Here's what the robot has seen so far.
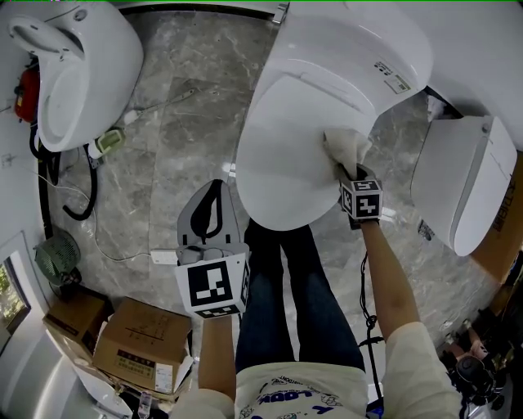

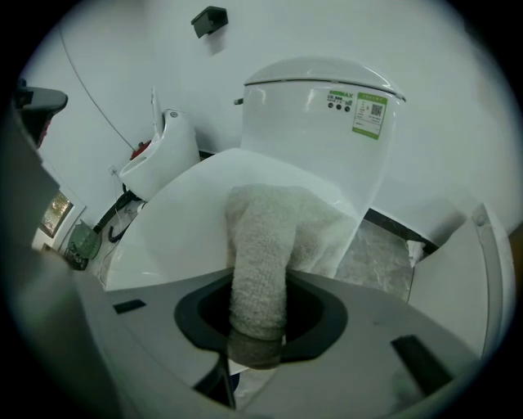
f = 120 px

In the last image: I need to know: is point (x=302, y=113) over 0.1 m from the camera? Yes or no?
yes

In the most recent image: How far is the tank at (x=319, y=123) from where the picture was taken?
0.206 m

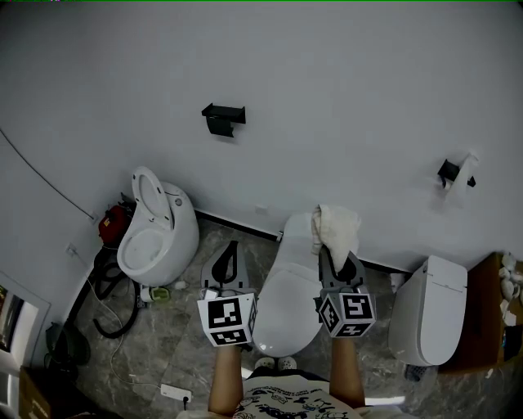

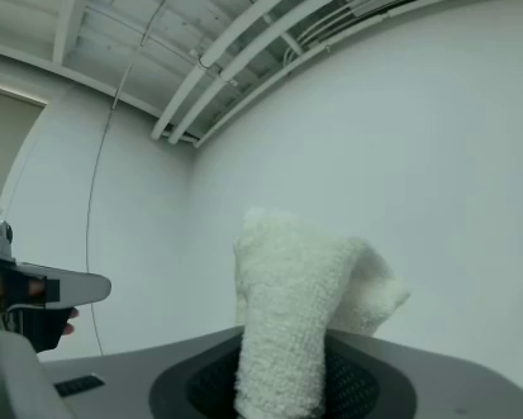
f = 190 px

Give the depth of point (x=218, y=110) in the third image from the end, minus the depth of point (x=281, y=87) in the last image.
-0.633 m

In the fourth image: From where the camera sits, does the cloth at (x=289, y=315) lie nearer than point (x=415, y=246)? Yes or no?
yes

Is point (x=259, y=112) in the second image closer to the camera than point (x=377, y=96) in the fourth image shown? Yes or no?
yes

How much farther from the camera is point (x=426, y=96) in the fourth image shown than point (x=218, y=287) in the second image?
0.523 m

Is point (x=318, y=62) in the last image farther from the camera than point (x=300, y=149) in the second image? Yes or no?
yes

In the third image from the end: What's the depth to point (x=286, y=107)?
0.229 m

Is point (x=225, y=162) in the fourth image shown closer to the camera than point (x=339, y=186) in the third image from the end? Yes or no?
no

